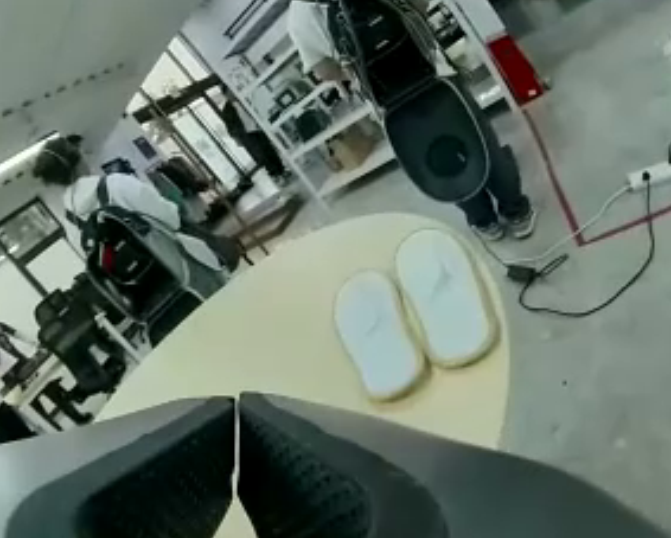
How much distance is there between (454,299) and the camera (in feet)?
1.494

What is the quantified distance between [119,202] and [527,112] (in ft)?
9.181

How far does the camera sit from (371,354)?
18.69 inches

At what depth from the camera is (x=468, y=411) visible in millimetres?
349

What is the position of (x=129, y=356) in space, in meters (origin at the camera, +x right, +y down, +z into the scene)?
(-1.704, 0.800, 2.701)

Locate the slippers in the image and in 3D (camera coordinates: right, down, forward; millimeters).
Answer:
(446, 292), at (142, 31, 469)

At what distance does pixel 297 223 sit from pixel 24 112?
3333 millimetres

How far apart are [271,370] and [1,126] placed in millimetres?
4009

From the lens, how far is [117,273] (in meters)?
1.229

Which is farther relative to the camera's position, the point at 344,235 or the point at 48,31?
the point at 48,31

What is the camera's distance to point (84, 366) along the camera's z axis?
89.37 inches

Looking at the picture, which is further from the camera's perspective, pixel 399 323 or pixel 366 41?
pixel 366 41

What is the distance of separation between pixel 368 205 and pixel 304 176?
87.0 centimetres

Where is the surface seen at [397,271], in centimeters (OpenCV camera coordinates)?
(9.9, 0.4, 59.1)

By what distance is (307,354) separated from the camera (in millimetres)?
582

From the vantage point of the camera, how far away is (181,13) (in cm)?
331.9

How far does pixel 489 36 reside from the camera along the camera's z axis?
99.39 inches

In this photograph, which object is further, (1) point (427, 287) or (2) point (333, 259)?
(2) point (333, 259)
